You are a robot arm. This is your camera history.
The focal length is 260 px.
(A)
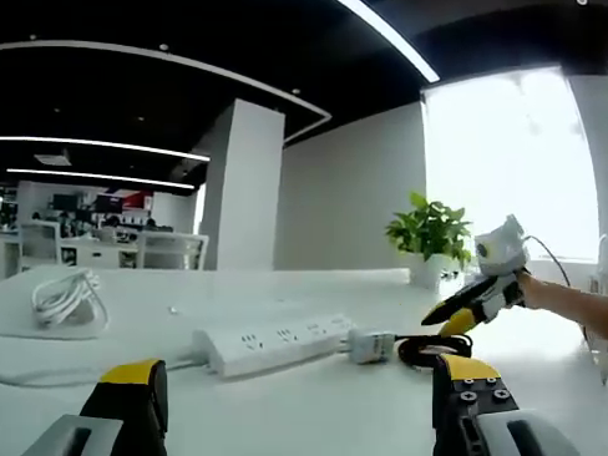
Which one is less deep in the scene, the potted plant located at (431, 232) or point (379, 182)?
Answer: The potted plant located at (431, 232) is closest.
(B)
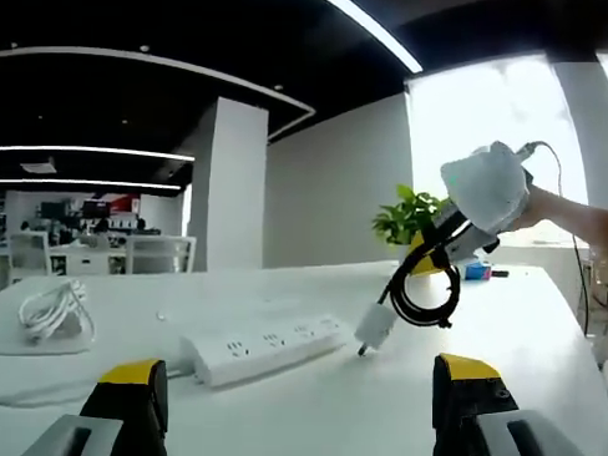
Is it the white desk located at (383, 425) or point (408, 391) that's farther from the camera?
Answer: Point (408, 391) is further.
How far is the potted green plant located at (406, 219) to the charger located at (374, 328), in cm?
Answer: ~76 cm
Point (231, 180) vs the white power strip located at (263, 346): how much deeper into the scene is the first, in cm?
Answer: By about 246 cm.
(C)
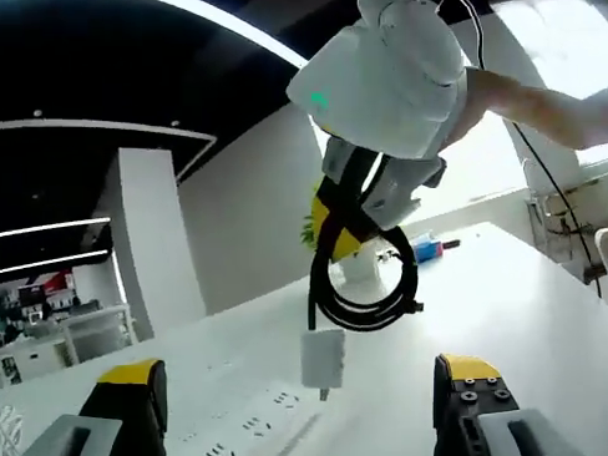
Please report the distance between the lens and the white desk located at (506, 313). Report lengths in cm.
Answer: Estimated at 28 cm.
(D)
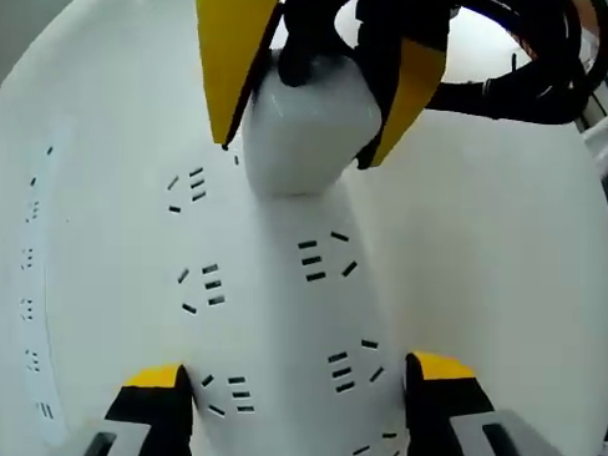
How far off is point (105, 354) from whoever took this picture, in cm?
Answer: 11 cm from the camera.
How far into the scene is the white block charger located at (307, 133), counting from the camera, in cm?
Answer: The white block charger located at (307, 133) sits about 8 cm away.
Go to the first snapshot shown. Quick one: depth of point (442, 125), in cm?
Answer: It's roughly 229 cm from the lens.
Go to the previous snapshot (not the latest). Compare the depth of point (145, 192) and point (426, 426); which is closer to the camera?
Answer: Point (426, 426) is closer.
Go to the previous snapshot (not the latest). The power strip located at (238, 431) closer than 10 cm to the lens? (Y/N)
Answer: N.
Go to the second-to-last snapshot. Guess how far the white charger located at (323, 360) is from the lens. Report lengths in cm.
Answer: Approximately 18 cm.
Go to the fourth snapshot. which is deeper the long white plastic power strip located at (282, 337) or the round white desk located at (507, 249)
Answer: Probably the round white desk.
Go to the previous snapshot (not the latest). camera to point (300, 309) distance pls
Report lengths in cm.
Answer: 71 cm from the camera.
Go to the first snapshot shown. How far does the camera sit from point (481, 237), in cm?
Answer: Close to 32 cm.
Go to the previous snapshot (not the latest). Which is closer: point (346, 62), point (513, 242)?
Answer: The closer one is point (346, 62).
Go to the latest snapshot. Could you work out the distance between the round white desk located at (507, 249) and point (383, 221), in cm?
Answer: Looks like 10 cm.
